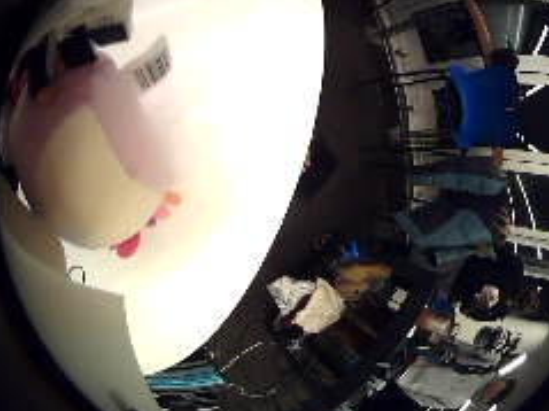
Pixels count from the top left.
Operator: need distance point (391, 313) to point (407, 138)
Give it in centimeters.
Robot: ~170.6cm
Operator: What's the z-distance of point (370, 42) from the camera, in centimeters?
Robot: Looks like 102.9cm.
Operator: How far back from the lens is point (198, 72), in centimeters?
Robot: Around 12.6cm.
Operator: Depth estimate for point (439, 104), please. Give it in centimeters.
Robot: I'd say 112.2cm.
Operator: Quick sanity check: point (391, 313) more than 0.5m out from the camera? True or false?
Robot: true
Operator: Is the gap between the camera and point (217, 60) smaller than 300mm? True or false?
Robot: true
